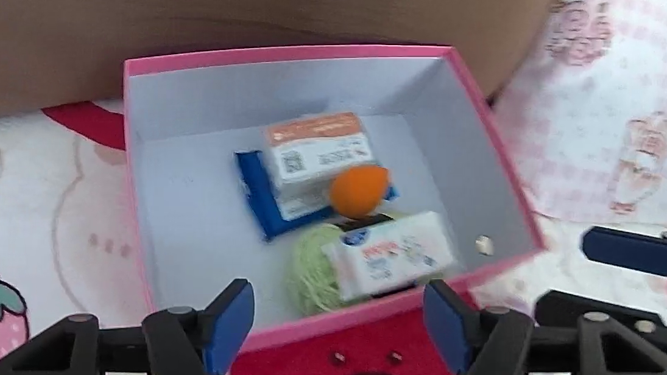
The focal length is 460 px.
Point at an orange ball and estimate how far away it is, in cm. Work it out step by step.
Pixel: (359, 190)
Endpoints: (328, 192), (387, 192)
Apparent size = 387 - 328 = 59 px
Physical size ≈ 4.6 cm
Distance from the camera = focal length × physical size / apparent size = 460 × 4.6 / 59 = 35.9 cm
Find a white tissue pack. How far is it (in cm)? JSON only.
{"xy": [394, 261], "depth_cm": 30.0}
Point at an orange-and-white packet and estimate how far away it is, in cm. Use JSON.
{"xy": [315, 151], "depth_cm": 36.5}
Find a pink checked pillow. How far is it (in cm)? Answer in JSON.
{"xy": [653, 81], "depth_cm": 42.1}
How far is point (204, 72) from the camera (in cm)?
32.7
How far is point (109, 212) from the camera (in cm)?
34.5
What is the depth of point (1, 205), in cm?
31.1
